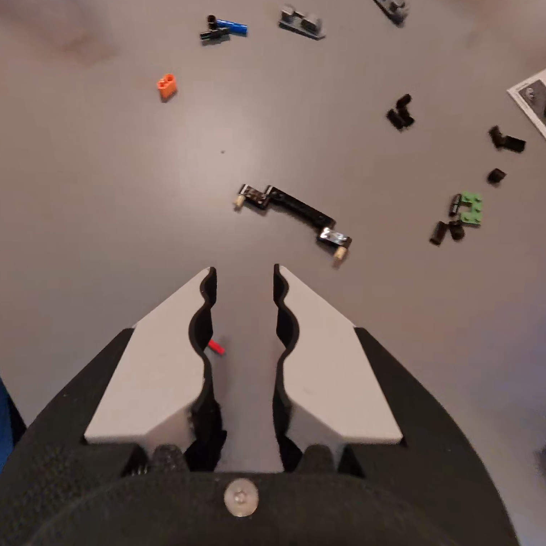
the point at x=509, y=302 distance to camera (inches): 8.9
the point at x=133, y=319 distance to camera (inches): 7.3
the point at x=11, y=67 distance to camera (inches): 8.5
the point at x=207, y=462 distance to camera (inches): 6.8
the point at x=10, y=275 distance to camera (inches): 7.1
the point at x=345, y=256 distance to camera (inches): 8.5
